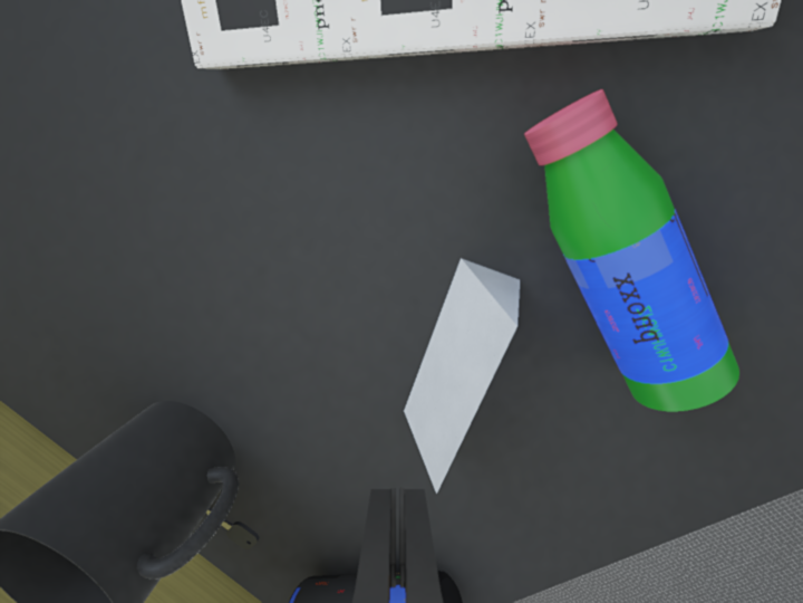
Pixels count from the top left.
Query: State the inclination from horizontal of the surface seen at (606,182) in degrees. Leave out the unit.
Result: 21
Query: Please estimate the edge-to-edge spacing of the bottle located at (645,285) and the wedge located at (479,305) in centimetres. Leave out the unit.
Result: 2.5
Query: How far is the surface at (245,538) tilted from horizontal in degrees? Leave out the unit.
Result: 1
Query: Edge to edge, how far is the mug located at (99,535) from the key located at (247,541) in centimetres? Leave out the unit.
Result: 2.7
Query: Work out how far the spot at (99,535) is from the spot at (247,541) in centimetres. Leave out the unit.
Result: 16.2
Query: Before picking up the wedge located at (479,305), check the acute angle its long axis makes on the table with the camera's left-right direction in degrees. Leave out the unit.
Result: 74
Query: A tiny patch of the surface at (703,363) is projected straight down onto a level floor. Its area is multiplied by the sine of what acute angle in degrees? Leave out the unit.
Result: 67
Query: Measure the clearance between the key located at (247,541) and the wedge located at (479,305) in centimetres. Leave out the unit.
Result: 20.0
